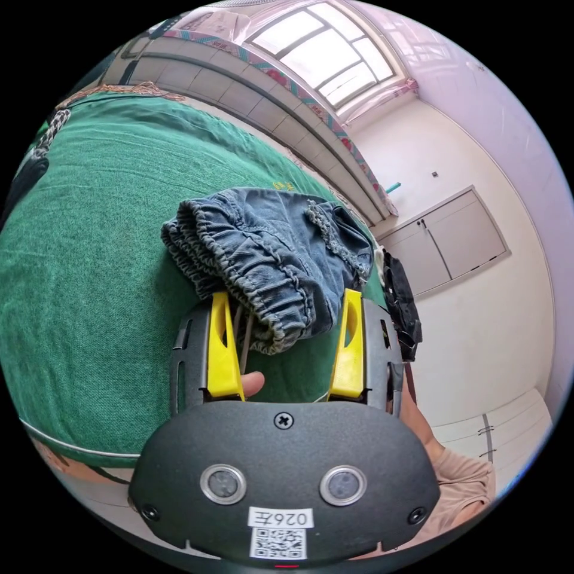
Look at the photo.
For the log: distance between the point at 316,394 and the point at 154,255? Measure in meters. Approx. 0.315 m.
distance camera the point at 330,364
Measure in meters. Approx. 0.305 m.
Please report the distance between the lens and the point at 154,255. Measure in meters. Approx. 0.162 m.
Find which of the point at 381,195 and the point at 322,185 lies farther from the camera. The point at 381,195.
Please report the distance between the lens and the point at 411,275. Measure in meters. Approx. 2.425 m.
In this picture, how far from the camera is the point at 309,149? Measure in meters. Approx. 1.232 m.
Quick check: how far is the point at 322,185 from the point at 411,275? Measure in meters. Approx. 2.517 m.
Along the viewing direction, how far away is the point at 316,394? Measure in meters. Approx. 0.251 m.
